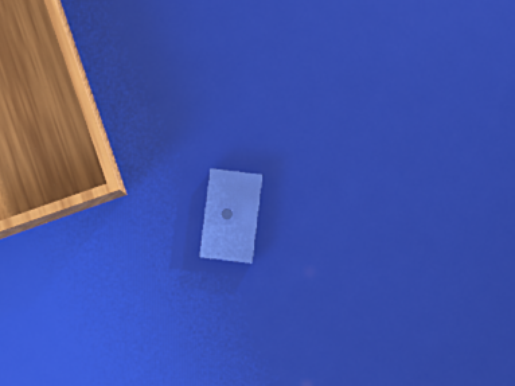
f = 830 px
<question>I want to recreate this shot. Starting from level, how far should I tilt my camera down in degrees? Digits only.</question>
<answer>85</answer>
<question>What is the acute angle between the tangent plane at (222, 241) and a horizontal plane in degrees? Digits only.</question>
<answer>0</answer>
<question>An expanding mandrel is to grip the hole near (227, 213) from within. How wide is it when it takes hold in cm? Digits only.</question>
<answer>0.9</answer>
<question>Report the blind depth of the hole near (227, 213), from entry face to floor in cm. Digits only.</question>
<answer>0.4</answer>
